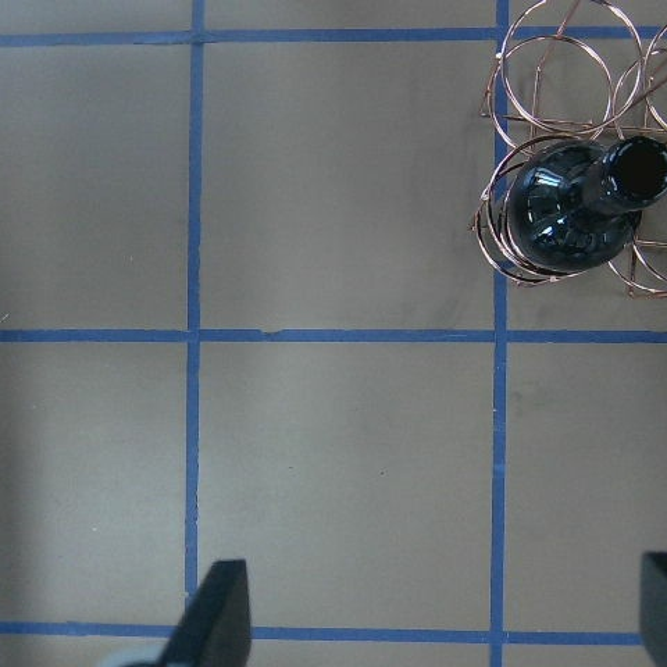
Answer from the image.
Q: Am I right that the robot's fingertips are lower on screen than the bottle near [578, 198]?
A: yes
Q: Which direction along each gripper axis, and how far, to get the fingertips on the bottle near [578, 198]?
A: right: 7.6 centimeters, up: 10.5 centimeters, forward: 16.0 centimeters
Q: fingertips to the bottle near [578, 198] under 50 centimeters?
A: yes
